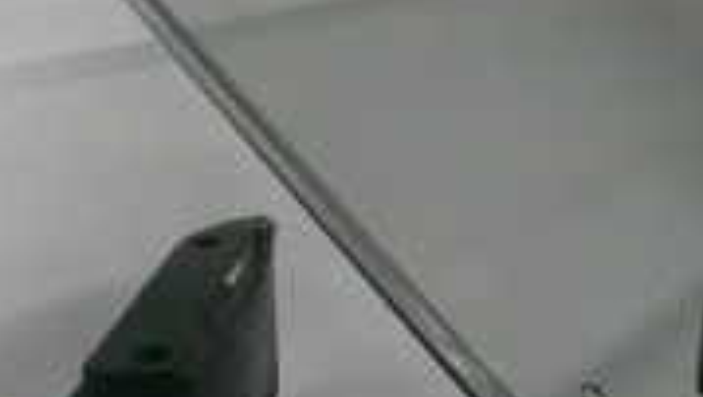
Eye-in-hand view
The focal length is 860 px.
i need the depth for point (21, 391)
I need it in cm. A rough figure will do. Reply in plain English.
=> Looking through the camera, point (21, 391) is about 11cm away.
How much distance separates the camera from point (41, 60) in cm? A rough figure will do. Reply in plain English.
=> The distance from the camera to point (41, 60) is 15cm.
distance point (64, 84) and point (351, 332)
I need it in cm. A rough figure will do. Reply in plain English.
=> Measured point to point, point (64, 84) and point (351, 332) are 6cm apart.
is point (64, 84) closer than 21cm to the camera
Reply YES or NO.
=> YES.
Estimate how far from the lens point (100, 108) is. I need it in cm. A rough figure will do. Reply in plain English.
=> From the look of it, point (100, 108) is 15cm from the camera.
